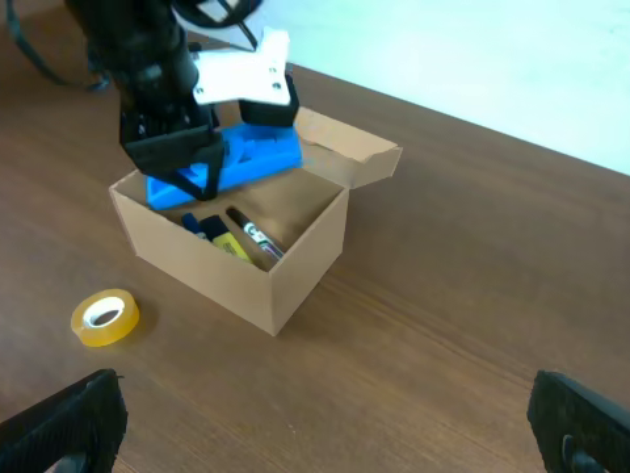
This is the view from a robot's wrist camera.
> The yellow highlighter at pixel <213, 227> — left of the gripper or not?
yes
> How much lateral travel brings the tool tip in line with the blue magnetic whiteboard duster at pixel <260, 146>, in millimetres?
Maybe 66 millimetres to the left.
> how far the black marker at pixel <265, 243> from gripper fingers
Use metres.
roughly 0.402 metres
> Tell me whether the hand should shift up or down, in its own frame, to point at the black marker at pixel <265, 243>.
In the gripper's own frame, pointing straight at the black marker at pixel <265, 243> requires the gripper to move down.
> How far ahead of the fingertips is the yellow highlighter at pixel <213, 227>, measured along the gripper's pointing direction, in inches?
That'd be 15.2 inches.
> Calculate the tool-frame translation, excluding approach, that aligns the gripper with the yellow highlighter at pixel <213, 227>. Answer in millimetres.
Go 141 millimetres to the left and 130 millimetres down.
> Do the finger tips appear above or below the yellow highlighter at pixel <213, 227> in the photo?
The finger tips appear below the yellow highlighter at pixel <213, 227> in the photo.
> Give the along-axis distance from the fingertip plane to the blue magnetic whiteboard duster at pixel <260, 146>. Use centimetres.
31.0 centimetres ahead.
